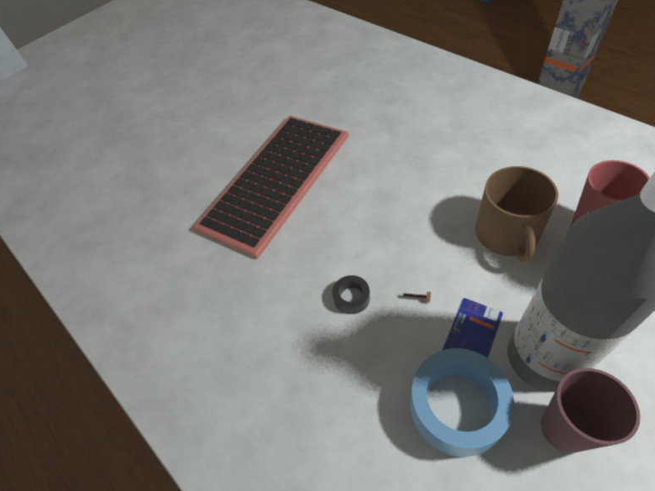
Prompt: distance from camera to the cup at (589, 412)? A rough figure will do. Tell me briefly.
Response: About 48 cm from the camera.

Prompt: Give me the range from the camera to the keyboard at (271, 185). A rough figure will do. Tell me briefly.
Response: Maybe 75 cm.

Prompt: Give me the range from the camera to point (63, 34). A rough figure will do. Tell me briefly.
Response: Roughly 119 cm.

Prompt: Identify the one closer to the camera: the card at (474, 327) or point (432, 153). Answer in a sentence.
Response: The card at (474, 327) sits closer.

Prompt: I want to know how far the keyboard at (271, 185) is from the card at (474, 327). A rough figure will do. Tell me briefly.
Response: approx 39 cm

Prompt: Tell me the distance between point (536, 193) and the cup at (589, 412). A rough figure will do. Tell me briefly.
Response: About 29 cm, straight-line.

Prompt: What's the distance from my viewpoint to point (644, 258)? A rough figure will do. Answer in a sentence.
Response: It's about 32 cm away.

